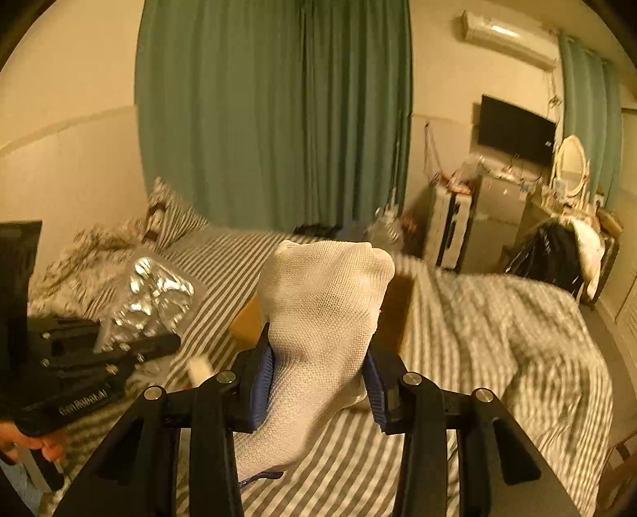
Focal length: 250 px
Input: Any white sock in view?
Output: yes
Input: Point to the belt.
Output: not found
